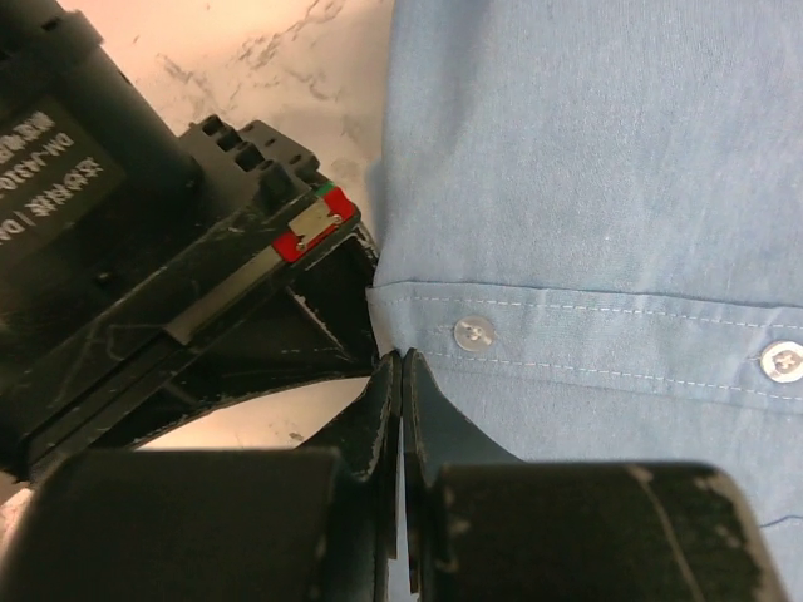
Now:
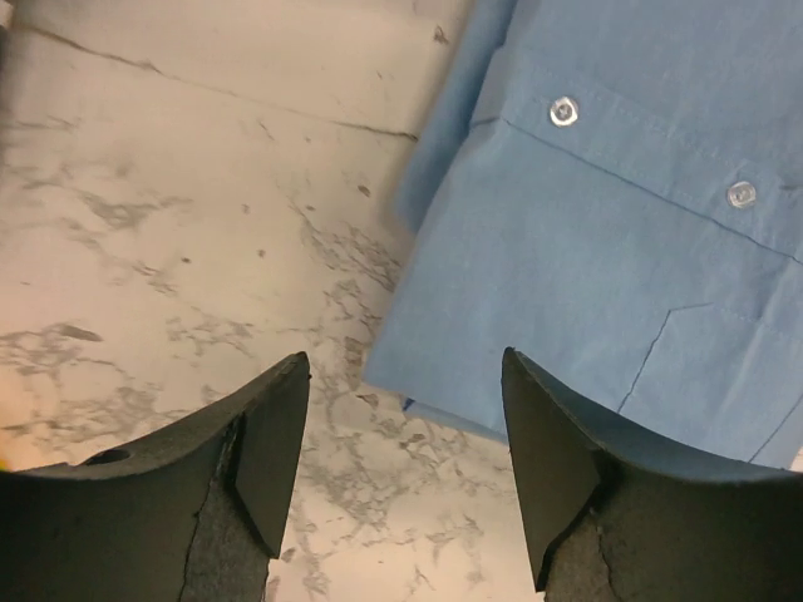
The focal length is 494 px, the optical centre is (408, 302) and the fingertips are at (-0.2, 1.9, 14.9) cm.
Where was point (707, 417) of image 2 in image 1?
out of view
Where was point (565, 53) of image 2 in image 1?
[446, 264]
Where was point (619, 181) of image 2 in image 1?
[585, 390]
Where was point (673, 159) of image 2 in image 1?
[656, 340]
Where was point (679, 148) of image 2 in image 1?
[661, 323]
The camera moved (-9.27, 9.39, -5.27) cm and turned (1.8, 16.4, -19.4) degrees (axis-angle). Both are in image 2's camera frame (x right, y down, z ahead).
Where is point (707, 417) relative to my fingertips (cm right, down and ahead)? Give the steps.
Match in image 1: out of view, so can't triangulate
Depth: about 21.6 cm
Right of the camera = (x - centre x) * depth / focal length = (707 - 408) * 21.6 / 494 = 13.1 cm
Down from the camera = (y - centre y) * depth / focal length = (417 - 302) * 21.6 / 494 = 5.0 cm
From the fingertips = (right, down, depth) - fingertips = (13.1, 5.0, 21.6) - (-0.2, 1.9, 14.9) = (13.3, 3.1, 6.7) cm
Between the fingers? no
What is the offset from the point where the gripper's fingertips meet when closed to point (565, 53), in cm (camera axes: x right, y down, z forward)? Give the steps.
Match in image 1: (446, 264)
Lens distortion: small
Without the rotation = (446, 264) rotated by (-1.8, -16.4, 19.4) degrees = (314, 270)
Shift in x = 314 - 565 = -251 px
Pixels from centre = 314 - 408 = -94 px
Depth = (focal length * move right - pixels from centre * move ahead) / shift = (494 * (-9.27) - (-94) * (-5.27)) / (-251) = (-4579.38 - 495.38) / (-251) = -5074.76 / (-251) = 20.2 cm
Right of the camera = (x - centre x) * depth / focal length = (565 - 408) * 20.2 / 494 = 6.4 cm
Down from the camera = (y - centre y) * depth / focal length = (53 - 302) * 20.2 / 494 = -10.2 cm
From the fingertips = (right, down, depth) - fingertips = (6.4, -10.2, 20.2) - (-0.2, 1.9, 14.9) = (6.6, -12.1, 5.3) cm
Between the fingers? no
